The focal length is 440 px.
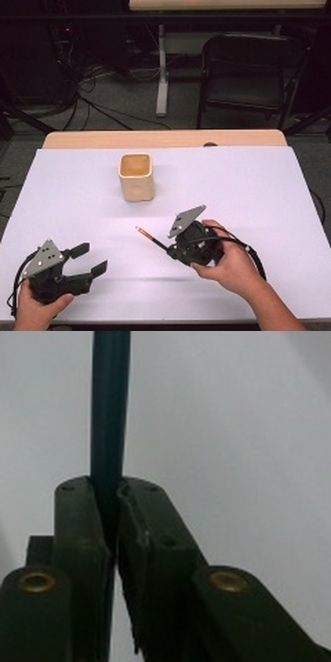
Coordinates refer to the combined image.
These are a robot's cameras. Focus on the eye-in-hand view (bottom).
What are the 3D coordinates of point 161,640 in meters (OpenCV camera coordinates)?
(-0.001, 0.025, 0.077)

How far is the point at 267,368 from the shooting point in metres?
0.21

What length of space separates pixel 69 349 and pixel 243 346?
0.269 ft

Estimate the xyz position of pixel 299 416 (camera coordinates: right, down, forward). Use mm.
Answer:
(58, -36, 210)

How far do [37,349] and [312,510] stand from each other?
5.46 inches

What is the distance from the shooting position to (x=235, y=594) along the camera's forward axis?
0.231 ft

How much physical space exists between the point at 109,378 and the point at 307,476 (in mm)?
141

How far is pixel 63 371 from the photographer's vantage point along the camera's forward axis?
0.19 metres

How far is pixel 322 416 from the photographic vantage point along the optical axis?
212mm

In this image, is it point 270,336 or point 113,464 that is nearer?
point 113,464

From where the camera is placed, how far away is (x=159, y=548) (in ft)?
0.23

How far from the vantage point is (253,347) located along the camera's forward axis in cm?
21.7

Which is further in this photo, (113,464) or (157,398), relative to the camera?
(157,398)

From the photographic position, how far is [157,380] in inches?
7.92

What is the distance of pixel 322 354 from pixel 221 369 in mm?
49

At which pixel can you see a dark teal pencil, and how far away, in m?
(109,398), 0.079 m

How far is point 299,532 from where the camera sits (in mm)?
193
